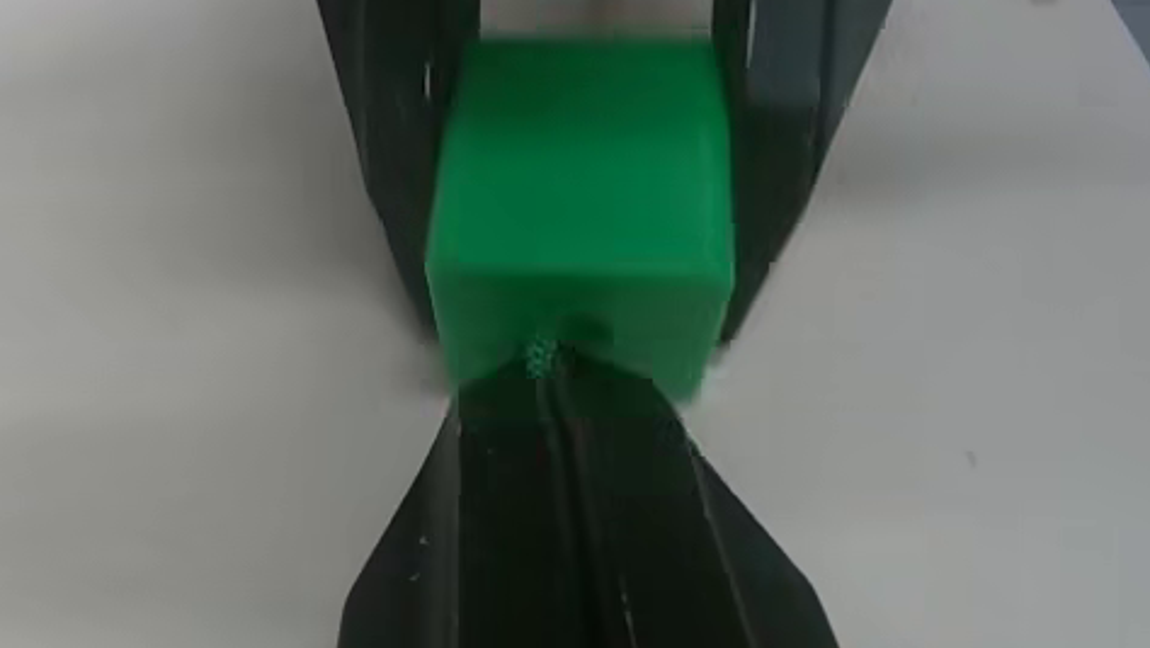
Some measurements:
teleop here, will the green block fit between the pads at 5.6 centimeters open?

Yes.

